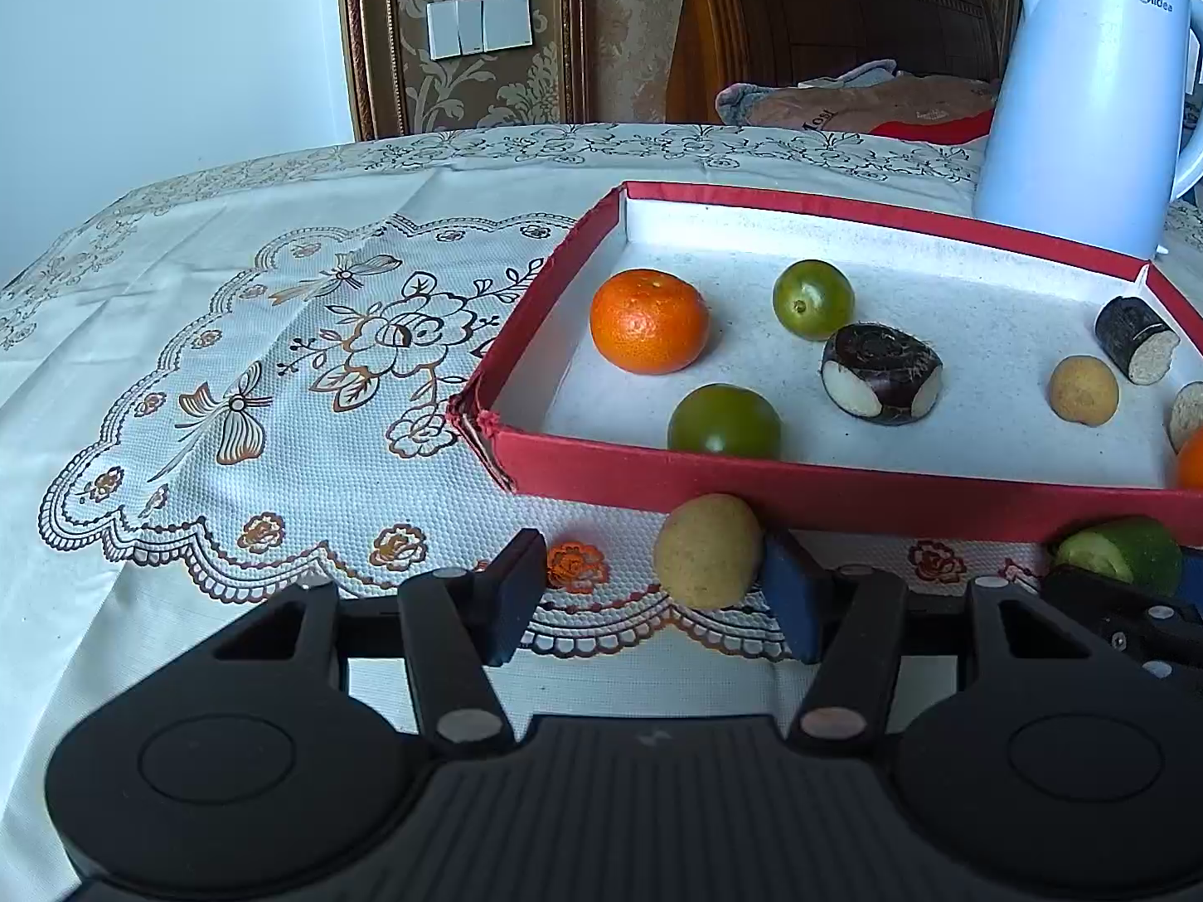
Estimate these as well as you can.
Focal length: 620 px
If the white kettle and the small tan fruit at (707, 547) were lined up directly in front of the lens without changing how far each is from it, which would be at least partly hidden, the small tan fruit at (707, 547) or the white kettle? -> The white kettle.
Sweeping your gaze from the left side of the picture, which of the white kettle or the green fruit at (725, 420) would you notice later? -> The white kettle.
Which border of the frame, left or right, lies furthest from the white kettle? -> Left.
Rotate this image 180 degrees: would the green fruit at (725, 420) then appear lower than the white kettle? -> No.
